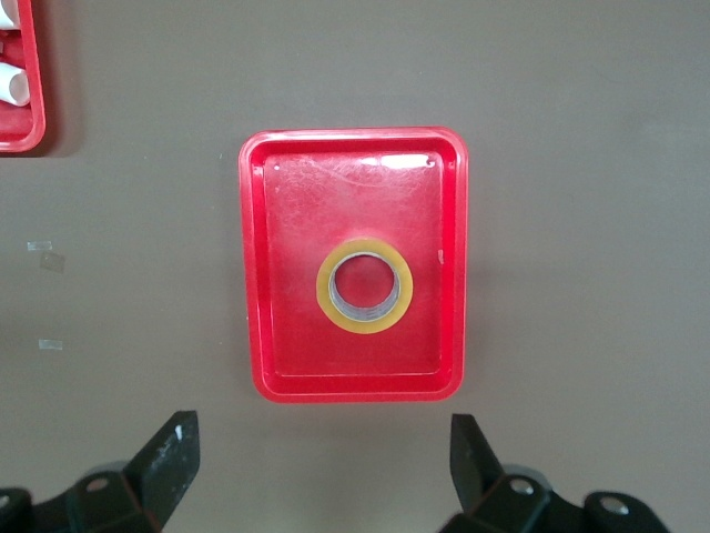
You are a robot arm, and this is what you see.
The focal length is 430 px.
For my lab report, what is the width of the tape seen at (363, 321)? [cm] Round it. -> Close to 11 cm.
